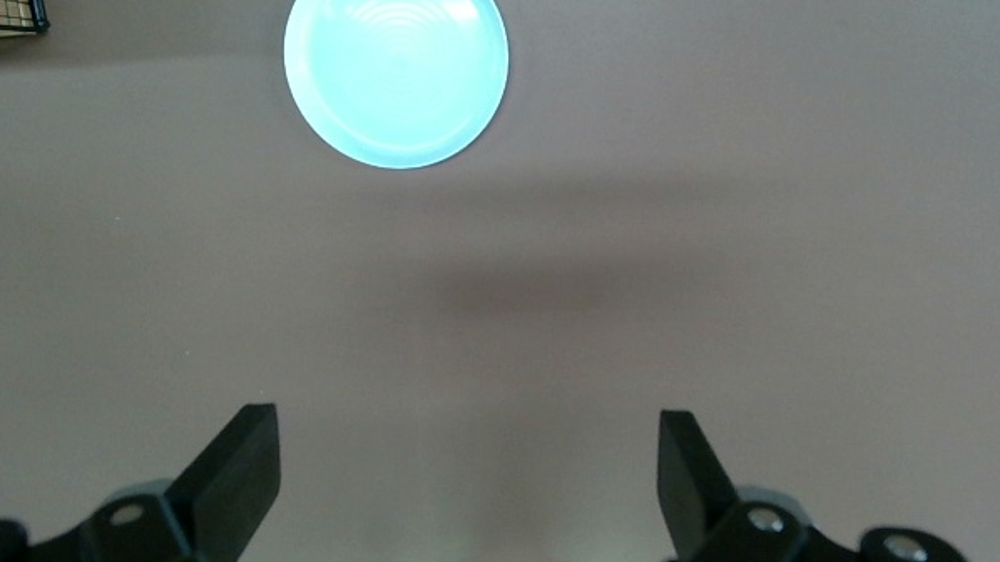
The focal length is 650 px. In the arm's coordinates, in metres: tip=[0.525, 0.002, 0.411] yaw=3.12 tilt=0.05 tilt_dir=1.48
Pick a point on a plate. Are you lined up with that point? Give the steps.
Plate: at (397, 52)
Going straight down, the gripper lands at: (502, 180)
Error right in the picture: about -0.087 m
Error up in the picture: about 0.112 m
Picture right, in the arm's axes = (cos(yaw), sin(yaw)) = (cos(3.12), sin(3.12)) = (-1.000, 0.022)
Picture up, in the arm's axes = (-sin(yaw), cos(yaw)) = (-0.022, -1.000)
Move = error right * picture right + error up * picture up = -0.087 * (-1.000, 0.022) + 0.112 * (-0.022, -1.000) = (0.085, -0.114) m
Goal = tip + move = (0.525, 0.002) + (0.085, -0.114) = (0.610, -0.112) m
Distance to move = sqrt(0.085^2 + (-0.114)^2) = 0.142 m
Lined up (within 0.02 m)? 0.142 >= 0.02, so no
